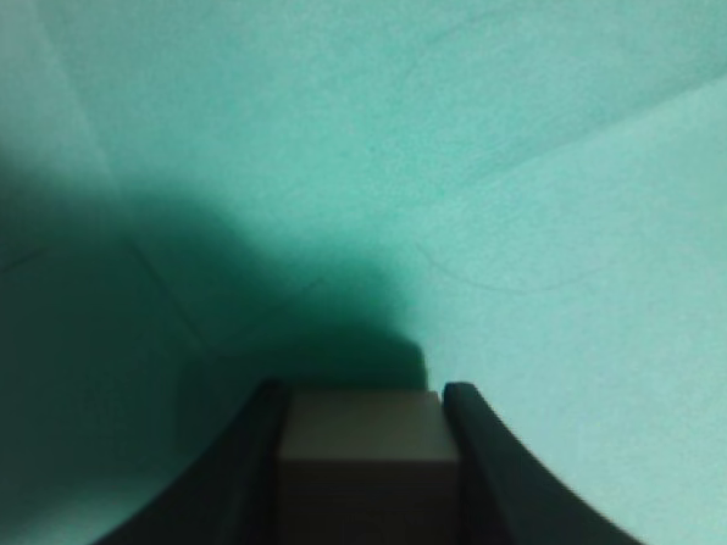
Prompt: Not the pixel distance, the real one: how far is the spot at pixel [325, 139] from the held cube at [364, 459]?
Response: 6.1 cm or so.

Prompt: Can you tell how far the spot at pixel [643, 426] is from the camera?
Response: Roughly 14.6 cm.

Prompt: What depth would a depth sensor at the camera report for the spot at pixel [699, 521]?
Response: Around 15.5 cm.

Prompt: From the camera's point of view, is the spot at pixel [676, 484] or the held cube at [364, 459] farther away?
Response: The more distant is the spot at pixel [676, 484].

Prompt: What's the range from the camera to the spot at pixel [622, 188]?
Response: The camera is 13.4 cm from the spot at pixel [622, 188].

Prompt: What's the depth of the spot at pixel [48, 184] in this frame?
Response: The depth is 11.0 cm.

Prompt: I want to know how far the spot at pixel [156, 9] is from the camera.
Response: The depth is 10.8 cm.

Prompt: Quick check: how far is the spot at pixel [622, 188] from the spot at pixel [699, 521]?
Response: Best guess: 8.9 cm.

